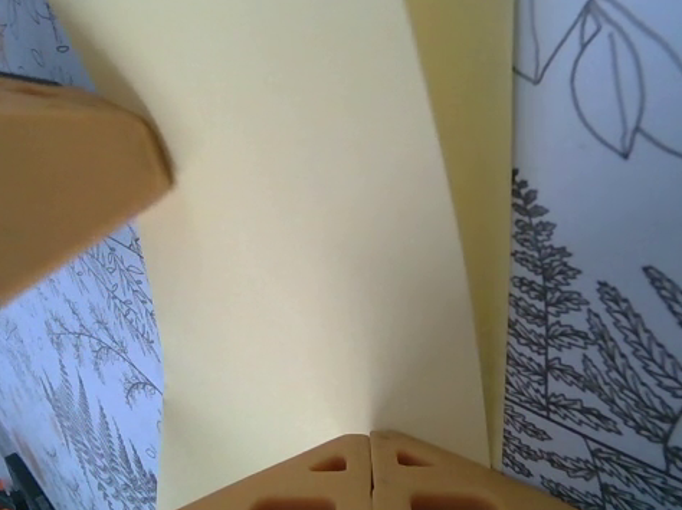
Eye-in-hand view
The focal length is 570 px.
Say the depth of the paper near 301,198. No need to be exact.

3 inches or so.

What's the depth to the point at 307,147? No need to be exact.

Somewhere near 3 inches.

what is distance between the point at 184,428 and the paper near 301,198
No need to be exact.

Best guess: 4 inches.

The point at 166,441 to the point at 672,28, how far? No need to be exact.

About 7 inches, straight-line.

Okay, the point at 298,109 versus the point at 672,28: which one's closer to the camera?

The point at 672,28, it seems.

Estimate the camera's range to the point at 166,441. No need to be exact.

The point at 166,441 sits about 7 inches away.

